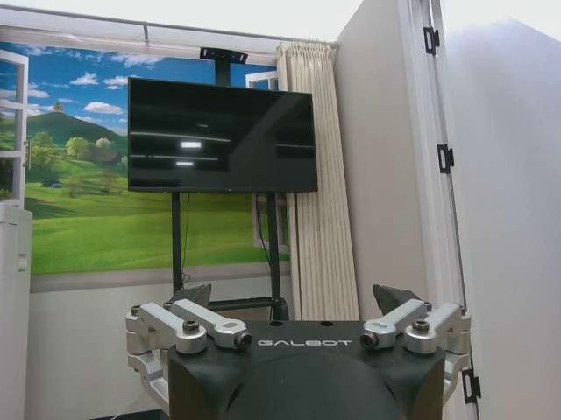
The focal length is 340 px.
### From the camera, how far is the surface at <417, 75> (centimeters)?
146.7 cm.

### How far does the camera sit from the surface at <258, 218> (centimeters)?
About 199.8 cm from the camera.

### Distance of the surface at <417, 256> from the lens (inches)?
Close to 58.3 in.

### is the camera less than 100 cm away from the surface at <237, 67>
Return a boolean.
false

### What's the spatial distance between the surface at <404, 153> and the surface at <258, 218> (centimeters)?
It comes to 87.4 cm.

